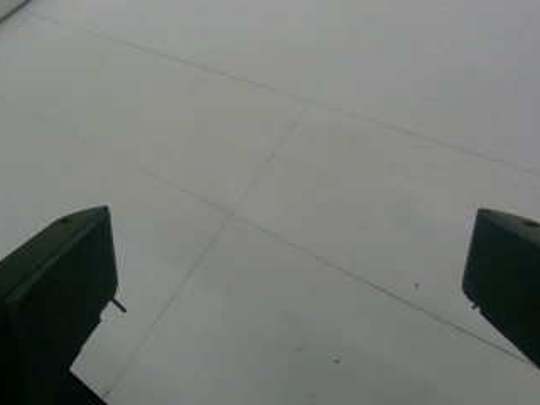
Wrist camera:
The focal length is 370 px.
> What's the distance from my viewpoint to point column 394, row 98? Round it. Tell me briefly.
23 centimetres or so.
> Estimate the distance between the camera and point column 210, row 318. Round it. Tell me briefly.
It's about 18 centimetres away.
> How far does the camera sit from point column 532, row 145? Round it. Tell me briefly.
Somewhere near 20 centimetres.
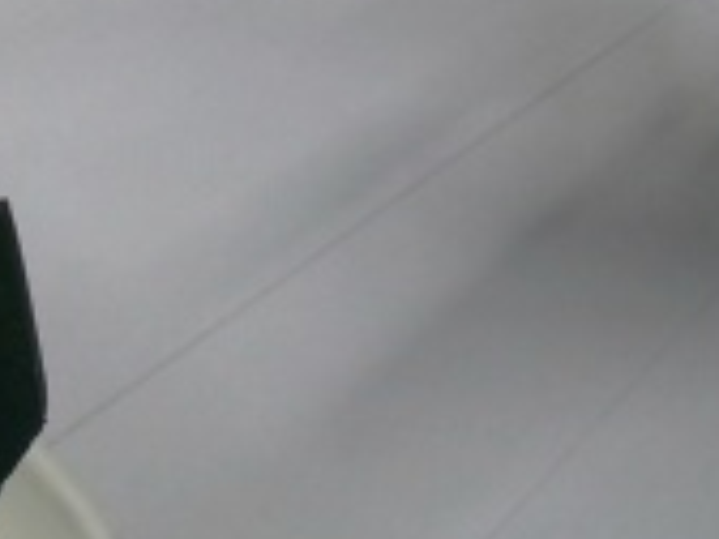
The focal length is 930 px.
> What's the distance from my viewpoint to point column 254, row 459? Round it. Tell me briefly.
23 centimetres or so.
> Estimate the distance between the camera and point column 686, row 532. Round it. Tell me briefly.
It's about 23 centimetres away.
> How far does the camera sit from point column 639, row 263? Round it. Tell me briefly.
Somewhere near 28 centimetres.
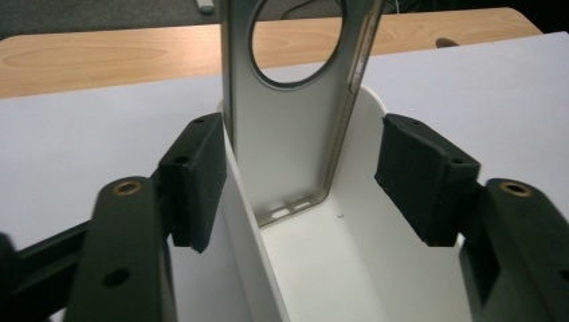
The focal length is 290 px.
> What's the distance from my viewpoint to point column 414, row 32? Round it. Tell me briefly.
44 centimetres or so.
> Estimate the distance between the camera and the phone case @ column 289, row 134. Round it. Tell me briefly.
It's about 17 centimetres away.
> How far does the camera sit from point column 259, row 247? Round it. Tell me briefly.
Somewhere near 10 centimetres.
